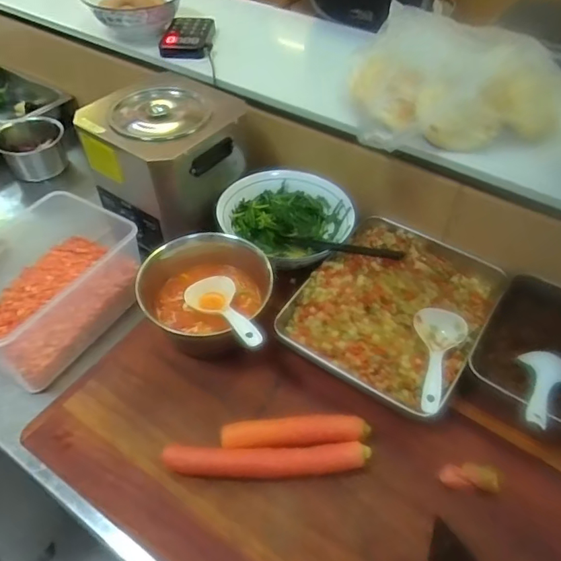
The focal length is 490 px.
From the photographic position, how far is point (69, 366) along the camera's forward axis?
2.195 ft

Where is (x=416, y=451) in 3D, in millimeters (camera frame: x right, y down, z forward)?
(160, 202, 581)

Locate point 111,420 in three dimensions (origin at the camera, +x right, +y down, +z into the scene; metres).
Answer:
(-0.208, 0.173, 0.607)

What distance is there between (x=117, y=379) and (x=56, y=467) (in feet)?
0.411

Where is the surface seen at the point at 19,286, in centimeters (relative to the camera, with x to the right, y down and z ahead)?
(-37.7, 0.9, 71.4)

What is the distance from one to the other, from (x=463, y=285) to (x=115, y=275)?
1.665ft

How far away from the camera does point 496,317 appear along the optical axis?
2.293 feet

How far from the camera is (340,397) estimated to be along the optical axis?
0.629m

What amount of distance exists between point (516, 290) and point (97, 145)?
2.051 ft

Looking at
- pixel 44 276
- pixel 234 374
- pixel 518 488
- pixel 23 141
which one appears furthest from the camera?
pixel 23 141

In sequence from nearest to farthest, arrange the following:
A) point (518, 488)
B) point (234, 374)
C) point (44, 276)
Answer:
point (518, 488), point (234, 374), point (44, 276)

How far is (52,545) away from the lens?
1.086 meters

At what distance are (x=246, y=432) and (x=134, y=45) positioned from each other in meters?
0.682

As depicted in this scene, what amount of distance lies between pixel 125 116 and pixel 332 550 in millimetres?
629

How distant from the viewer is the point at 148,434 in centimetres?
59.3

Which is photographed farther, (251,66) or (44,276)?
(251,66)

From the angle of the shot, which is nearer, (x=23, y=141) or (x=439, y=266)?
(x=439, y=266)

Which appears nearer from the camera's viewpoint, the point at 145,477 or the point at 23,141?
the point at 145,477

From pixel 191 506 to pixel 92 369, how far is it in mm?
236

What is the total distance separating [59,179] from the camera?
0.974 meters

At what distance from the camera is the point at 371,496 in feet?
1.825

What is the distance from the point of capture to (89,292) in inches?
26.86

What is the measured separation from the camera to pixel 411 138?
2.225 ft
